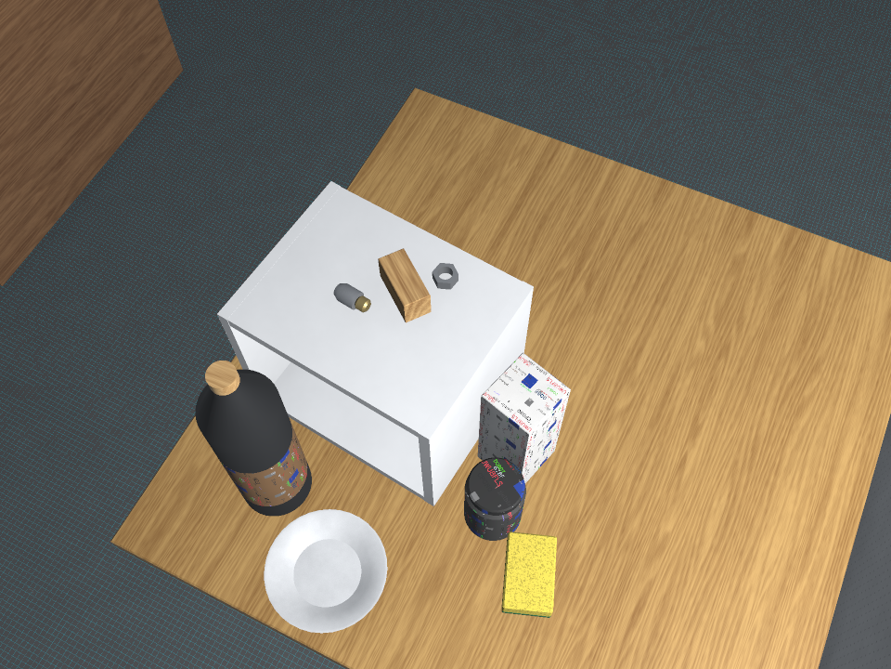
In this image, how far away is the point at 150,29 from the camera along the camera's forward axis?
2.121 metres

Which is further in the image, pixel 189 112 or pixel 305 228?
pixel 189 112

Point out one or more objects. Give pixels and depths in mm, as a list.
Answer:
- plug (352, 297): 992 mm
- nut (445, 269): 1025 mm

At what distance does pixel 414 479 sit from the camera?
1133mm

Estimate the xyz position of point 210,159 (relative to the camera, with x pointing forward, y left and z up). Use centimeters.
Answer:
(216.8, 55.9, 41.5)

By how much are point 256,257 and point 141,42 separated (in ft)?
1.908

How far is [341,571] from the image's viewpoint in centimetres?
108.9

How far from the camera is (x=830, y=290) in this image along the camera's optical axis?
127.2cm

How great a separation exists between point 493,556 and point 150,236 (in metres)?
1.301

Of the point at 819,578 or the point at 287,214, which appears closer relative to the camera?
the point at 819,578

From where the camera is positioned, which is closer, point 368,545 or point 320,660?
point 368,545

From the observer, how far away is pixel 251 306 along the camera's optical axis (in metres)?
1.013

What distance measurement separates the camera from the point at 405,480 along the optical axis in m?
1.132

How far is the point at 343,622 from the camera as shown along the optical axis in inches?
41.30

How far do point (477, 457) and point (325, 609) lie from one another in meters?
0.262

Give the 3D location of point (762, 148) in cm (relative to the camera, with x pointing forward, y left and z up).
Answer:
(216.7, -75.2, 44.2)

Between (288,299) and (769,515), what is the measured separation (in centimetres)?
63.8

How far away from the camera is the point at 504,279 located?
1.026 meters
